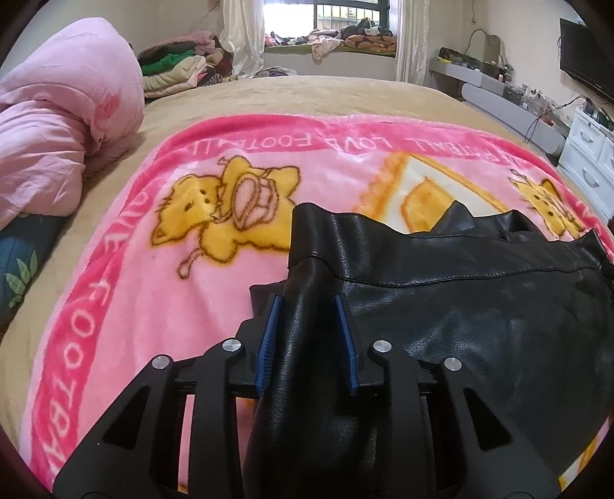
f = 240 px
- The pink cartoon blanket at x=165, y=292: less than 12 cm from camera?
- nope
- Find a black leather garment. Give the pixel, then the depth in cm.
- x=480, y=315, 11.2 cm
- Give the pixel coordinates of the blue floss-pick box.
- no blue floss-pick box in view
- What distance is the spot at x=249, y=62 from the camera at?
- roughly 175.2 cm
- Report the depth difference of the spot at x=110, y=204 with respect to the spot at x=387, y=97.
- roughly -42.0 cm
